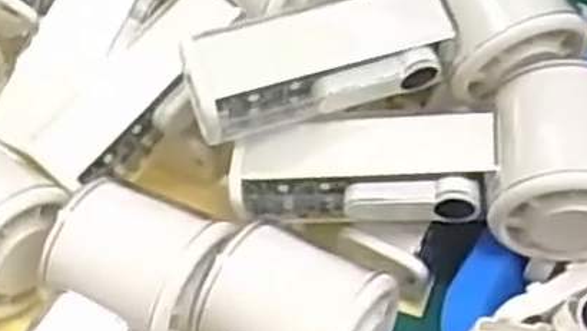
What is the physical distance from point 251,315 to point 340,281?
0.03 meters

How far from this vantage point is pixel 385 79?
0.36m

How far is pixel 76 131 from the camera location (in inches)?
15.72

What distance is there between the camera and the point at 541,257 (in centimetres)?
36.0

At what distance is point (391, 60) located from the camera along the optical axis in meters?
0.36

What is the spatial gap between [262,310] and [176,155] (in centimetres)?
10.7

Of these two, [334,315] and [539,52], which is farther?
[539,52]

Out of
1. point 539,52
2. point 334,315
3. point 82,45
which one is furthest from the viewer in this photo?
point 82,45

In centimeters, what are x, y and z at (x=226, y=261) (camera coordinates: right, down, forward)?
(-2.3, 3.4, 33.9)

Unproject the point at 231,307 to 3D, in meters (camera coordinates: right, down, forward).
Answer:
(-0.021, 0.049, 0.333)

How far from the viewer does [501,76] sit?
1.176ft

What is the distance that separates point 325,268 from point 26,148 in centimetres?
13.5

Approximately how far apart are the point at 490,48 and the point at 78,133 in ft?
0.57

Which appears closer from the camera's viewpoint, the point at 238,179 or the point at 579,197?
the point at 579,197

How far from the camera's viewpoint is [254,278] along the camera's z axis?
333mm

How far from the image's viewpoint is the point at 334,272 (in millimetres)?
334

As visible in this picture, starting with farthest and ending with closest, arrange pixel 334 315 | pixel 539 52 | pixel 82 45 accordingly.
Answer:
pixel 82 45, pixel 539 52, pixel 334 315

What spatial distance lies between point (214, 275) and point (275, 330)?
31 millimetres

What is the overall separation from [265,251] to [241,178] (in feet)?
0.11

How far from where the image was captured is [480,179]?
0.35 meters

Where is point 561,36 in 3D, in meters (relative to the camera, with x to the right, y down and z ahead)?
(0.103, -0.049, 0.357)

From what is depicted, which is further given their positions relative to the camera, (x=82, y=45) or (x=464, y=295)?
(x=82, y=45)

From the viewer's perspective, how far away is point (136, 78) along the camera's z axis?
434 millimetres
